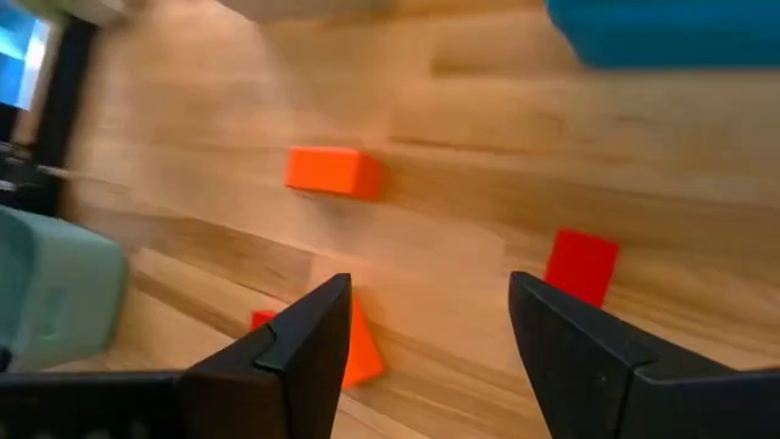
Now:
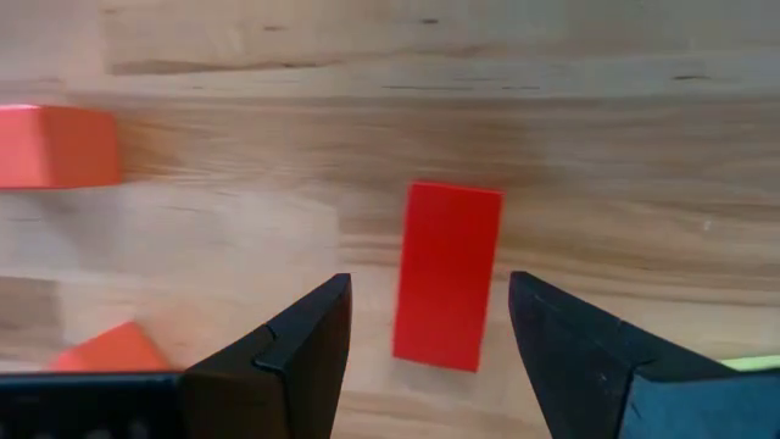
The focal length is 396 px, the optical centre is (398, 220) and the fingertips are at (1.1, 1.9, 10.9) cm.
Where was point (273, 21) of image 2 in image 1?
[493, 127]
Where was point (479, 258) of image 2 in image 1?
[597, 287]
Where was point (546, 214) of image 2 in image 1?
[650, 267]
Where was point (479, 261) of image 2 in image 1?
[596, 289]
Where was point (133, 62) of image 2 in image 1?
[403, 137]
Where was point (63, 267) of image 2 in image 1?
[324, 246]
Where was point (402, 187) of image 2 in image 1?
[552, 231]
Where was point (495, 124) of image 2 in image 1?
[622, 204]
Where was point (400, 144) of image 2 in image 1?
[556, 206]
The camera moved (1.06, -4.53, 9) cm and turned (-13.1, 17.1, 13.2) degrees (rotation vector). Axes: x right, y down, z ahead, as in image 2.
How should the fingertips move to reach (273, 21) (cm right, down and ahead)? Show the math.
Match in image 1: (493, 127)
Lens distortion: small
With the camera's turn undone = (493, 127) rotated by (13.1, -17.1, -13.2) degrees = (340, 20)
Parallax in x = 340 - 273 = 67 px
Pixels from centre = 340 - 398 = -58 px
Depth = (focal length * move right - pixels from centre * move ahead) / parallax = (396 * 1.06 - (-58) * 9) / 67 = (419.76 - (-522)) / 67 = 941.76 / 67 = 14.1 cm
Right of the camera = (x - centre x) * depth / focal length = (273 - 398) * 14.1 / 396 = -4.5 cm
Down from the camera = (y - centre y) * depth / focal length = (21 - 220) * 14.1 / 396 = -7.1 cm
From the fingertips = (right, down, depth) - fingertips = (-4.5, -7.1, 14.1) - (1.1, 1.9, 10.9) = (-5.6, -9.0, 3.2) cm
Would the fingertips close on that exact spot? no
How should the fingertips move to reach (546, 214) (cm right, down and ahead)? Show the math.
Match in image 1: (650, 267)
Lens distortion: small
With the camera's turn undone = (650, 267) rotated by (13.1, -17.1, -13.2) degrees = (503, 136)
Parallax in y = 136 - 214 = -78 px
Pixels from centre = 136 - 220 = -84 px
Depth = (focal length * move down - pixels from centre * move ahead) / parallax = (396 * (-4.53) - (-84) * 9) / (-78) = (-1793.88 - (-756)) / (-78) = -1037.88 / (-78) = 13.3 cm
Right of the camera = (x - centre x) * depth / focal length = (546 - 398) * 13.3 / 396 = 5.0 cm
Down from the camera = (y - centre y) * depth / focal length = (214 - 220) * 13.3 / 396 = -0.2 cm
From the fingertips = (right, down, depth) - fingertips = (5.0, -0.2, 13.3) - (1.1, 1.9, 10.9) = (3.9, -2.1, 2.4) cm
Would the fingertips close on that exact spot? no
